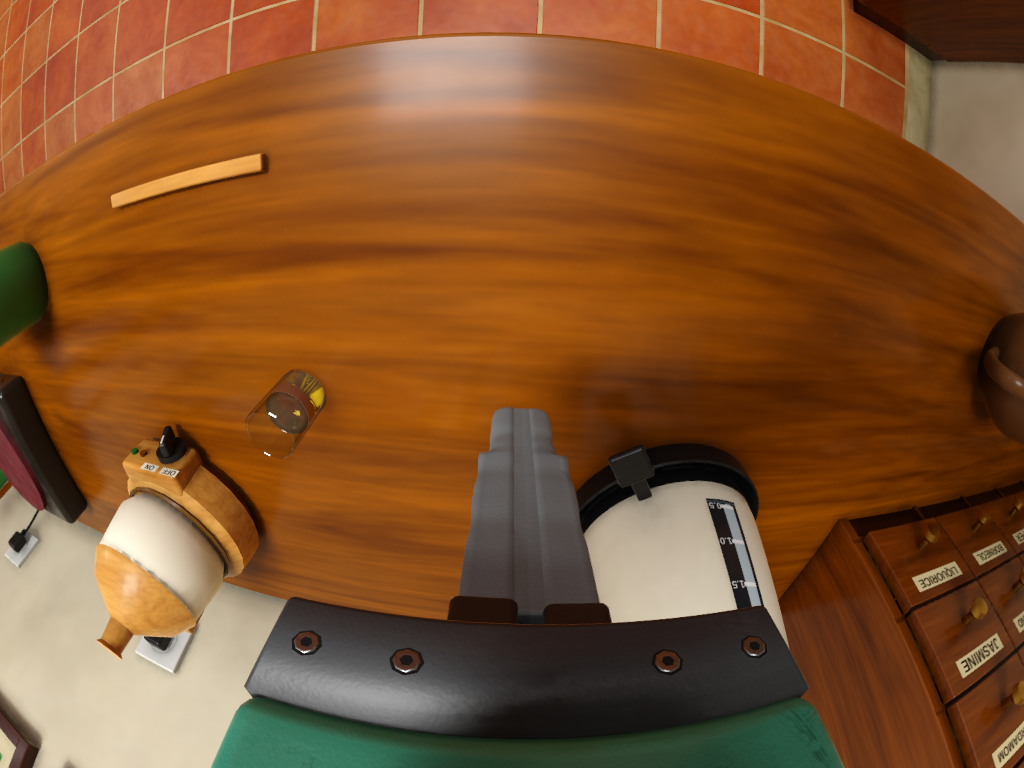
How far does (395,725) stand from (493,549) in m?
0.049

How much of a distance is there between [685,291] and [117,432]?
0.600 metres

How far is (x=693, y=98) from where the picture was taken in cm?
18.8

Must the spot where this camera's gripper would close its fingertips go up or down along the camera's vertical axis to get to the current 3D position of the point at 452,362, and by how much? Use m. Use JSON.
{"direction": "up", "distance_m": 0.032}

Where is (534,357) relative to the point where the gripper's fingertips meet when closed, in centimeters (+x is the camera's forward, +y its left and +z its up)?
(11.1, -1.2, 3.5)

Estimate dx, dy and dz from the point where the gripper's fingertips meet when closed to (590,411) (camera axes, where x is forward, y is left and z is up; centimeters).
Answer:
(13.0, -5.3, -0.2)

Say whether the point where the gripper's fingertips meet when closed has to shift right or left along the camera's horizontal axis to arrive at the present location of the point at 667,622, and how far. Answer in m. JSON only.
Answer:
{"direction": "right", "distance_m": 0.021}

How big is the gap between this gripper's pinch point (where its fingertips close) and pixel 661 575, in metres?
0.154

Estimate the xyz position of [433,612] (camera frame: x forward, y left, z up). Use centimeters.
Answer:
(45.5, 9.6, -27.8)

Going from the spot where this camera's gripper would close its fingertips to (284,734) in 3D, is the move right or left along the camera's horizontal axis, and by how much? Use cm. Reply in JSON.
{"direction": "left", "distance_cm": 3.0}

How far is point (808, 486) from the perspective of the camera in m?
0.335

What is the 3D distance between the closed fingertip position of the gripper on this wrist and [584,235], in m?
0.131

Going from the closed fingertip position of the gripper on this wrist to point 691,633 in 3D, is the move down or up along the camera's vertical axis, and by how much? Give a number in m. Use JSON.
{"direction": "down", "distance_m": 0.021}

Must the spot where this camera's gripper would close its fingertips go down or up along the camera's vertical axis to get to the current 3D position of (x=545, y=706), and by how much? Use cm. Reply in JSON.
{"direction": "down", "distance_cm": 2.4}

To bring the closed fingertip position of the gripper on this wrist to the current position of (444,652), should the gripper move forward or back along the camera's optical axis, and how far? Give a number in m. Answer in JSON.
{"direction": "back", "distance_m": 0.117}

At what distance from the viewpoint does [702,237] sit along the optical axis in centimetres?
23.1

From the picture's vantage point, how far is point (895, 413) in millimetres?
289

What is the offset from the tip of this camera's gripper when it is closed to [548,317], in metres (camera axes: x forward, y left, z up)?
(0.096, -0.020, 0.059)

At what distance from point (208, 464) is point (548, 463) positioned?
0.400 m

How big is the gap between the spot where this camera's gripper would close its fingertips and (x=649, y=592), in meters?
0.155
